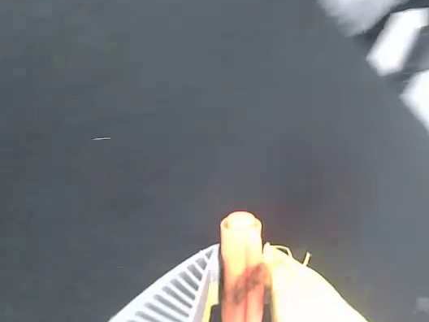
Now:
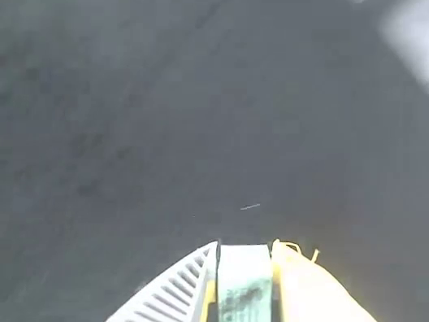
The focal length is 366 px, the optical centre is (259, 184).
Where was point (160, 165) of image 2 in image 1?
out of view
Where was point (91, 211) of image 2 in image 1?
out of view
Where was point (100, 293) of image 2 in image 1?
out of view
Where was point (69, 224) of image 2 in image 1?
out of view
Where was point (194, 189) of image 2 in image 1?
[26, 137]
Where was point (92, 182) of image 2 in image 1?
out of view
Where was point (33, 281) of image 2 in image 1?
out of view
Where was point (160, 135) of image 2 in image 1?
out of view
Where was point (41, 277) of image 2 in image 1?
out of view
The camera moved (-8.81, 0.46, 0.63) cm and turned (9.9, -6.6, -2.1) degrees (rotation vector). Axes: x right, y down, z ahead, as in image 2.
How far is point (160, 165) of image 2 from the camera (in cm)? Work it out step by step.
In image 1: out of view, so can't triangulate
Depth ≈ 27.3 cm
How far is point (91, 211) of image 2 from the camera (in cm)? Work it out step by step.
In image 1: out of view, so can't triangulate
Depth ≈ 24.5 cm
